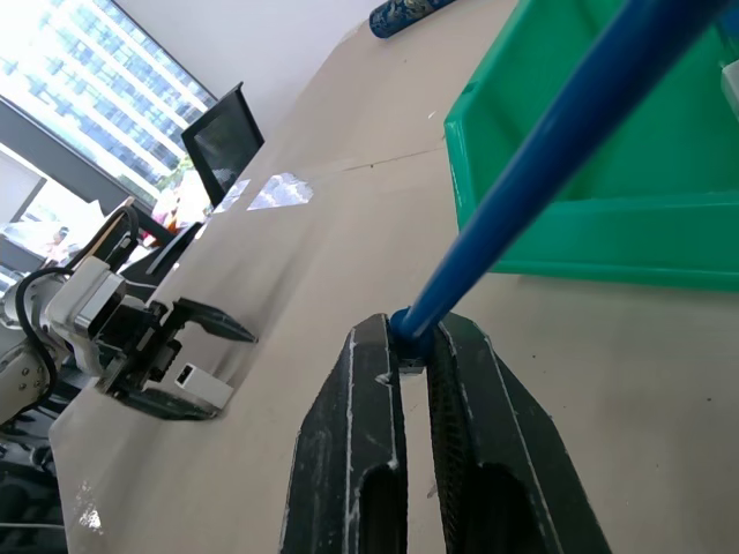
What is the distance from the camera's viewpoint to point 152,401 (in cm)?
31.3

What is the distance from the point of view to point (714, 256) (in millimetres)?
119

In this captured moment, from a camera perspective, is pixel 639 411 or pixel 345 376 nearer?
pixel 345 376

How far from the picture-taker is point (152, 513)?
28.6 cm

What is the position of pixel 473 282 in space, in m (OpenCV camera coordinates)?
(0.016, 0.001, 0.066)

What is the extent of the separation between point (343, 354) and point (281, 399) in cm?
20.9

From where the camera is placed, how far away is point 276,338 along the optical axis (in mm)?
315

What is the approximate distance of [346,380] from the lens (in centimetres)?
6.9

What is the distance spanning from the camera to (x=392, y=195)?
32.6 cm

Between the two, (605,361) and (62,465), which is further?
(62,465)

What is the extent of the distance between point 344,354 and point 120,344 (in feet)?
0.918

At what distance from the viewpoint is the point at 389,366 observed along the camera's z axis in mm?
72

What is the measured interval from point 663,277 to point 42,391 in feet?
1.339

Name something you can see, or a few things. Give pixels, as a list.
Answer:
- blue cable [544,149]

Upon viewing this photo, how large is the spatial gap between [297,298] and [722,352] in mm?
250

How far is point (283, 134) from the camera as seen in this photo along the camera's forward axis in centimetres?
63.9

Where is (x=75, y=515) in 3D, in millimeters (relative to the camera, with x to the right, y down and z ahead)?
(-227, 190, 356)

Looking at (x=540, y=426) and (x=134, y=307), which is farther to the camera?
(x=134, y=307)
